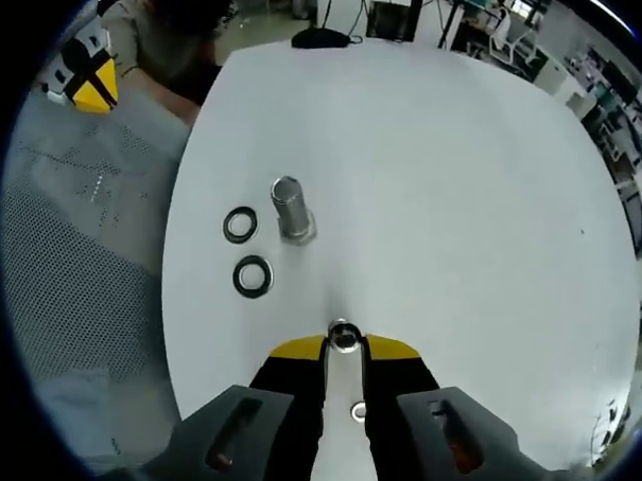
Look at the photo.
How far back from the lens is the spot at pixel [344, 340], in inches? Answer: 4.8 inches
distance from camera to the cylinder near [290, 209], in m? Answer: 0.132 meters
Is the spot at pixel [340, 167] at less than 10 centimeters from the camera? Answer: nope
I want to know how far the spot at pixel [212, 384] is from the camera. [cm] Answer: 15.1 centimeters
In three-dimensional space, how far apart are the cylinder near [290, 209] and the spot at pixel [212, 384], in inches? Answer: 6.5 inches
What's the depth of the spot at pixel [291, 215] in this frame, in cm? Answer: 14.1 centimeters
